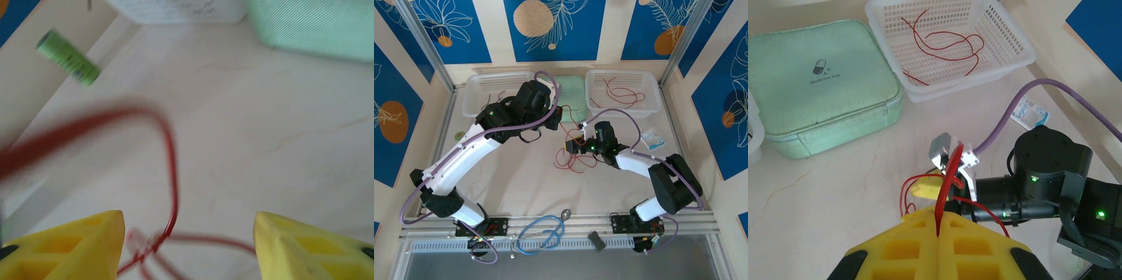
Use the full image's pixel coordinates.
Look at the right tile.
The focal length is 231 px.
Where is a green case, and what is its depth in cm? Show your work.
Position in the image: (824, 105)
Edge pixels: (757, 104), (886, 60)
Apparent size = √((886 − 757)² + (104 − 60)²) = 136 px
Real size ≈ 23.3 cm
Distance from the camera = focal length × real size ÷ apparent size = 231 × 23.3 ÷ 136 = 39.6 cm
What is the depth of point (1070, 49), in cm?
61.6
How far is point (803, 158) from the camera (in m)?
0.43
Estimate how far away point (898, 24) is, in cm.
57.2
